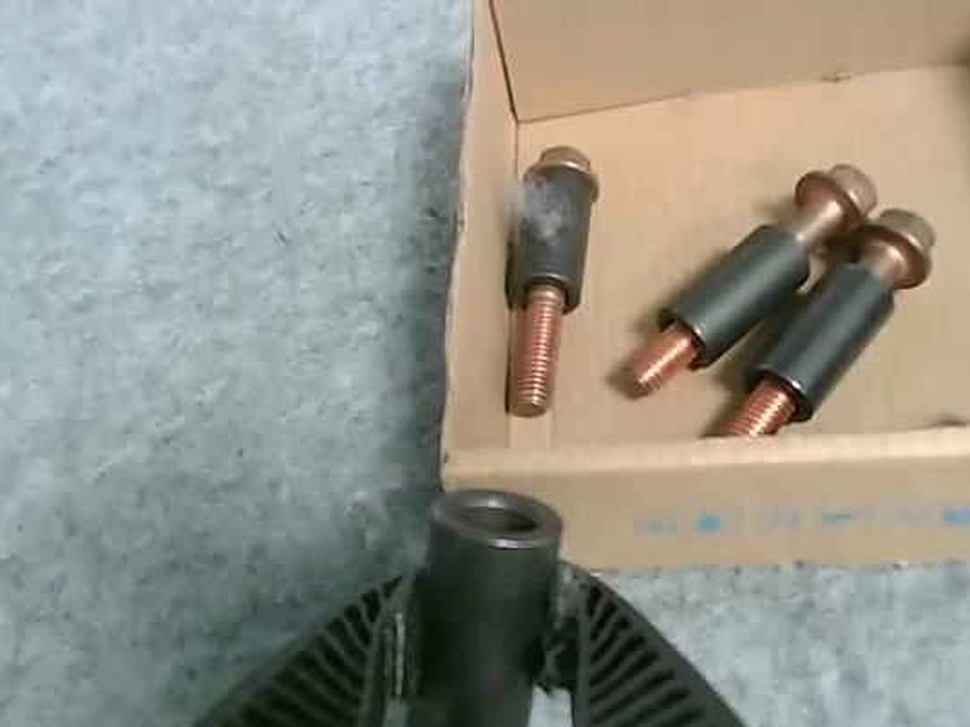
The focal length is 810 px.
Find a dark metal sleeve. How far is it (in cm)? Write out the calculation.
Position in the image: (847, 308)
Edge pixels: (791, 316), (851, 363)
Size in the image = √((851 − 791)² + (363 − 316)²) = 76 px
Real size ≈ 1.6 cm
Depth = focal length × real size / size in the image = 810 × 1.6 / 76 = 17.1 cm
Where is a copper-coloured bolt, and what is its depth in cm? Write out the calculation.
Position in the image: (766, 266)
Edge pixels: (635, 392), (862, 174)
Size in the image = √((862 − 635)² + (392 − 174)²) = 315 px
Real size ≈ 7.4 cm
Depth = focal length × real size / size in the image = 810 × 7.4 / 315 = 19.0 cm
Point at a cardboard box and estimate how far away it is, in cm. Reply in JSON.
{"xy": [703, 103], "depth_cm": 23.2}
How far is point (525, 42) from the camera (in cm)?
21.8
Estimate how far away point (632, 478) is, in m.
0.133
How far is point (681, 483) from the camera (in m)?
0.134
